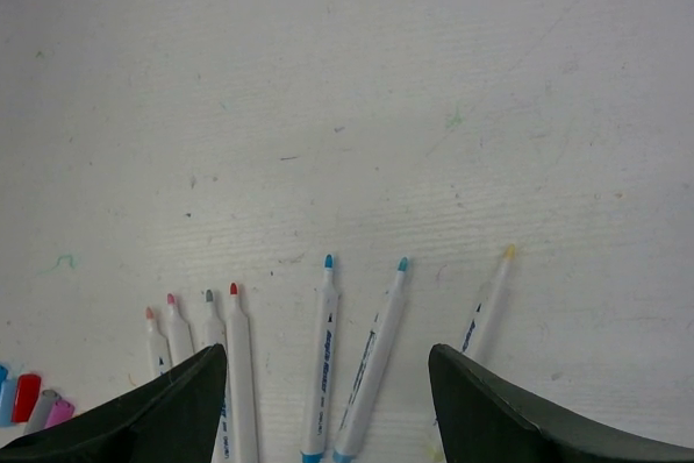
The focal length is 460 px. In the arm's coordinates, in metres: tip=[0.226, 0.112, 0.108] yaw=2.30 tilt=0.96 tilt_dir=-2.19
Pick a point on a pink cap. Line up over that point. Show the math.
Pink cap: at (62, 410)
Spot straight below the gripper: (383, 325)
Offset right in the picture ≈ -0.210 m
Offset up in the picture ≈ -0.056 m
Picture right, in the arm's axes = (cos(yaw), sin(yaw)) = (cos(2.30), sin(2.30)) = (-0.666, 0.746)
Picture up, in the arm's axes = (-sin(yaw), cos(yaw)) = (-0.746, -0.666)
Move = offset right × picture right + offset up × picture up = -0.210 × (-0.666, 0.746) + (-0.056) × (-0.746, -0.666) = (0.182, -0.119) m
Goal = tip + move = (0.226, 0.112) + (0.182, -0.119) = (0.408, -0.007) m
Distance to move = √(0.182² + (-0.119)²) = 0.217 m
Already lined up (within 0.02 m)? 0.217 ≥ 0.02, so no
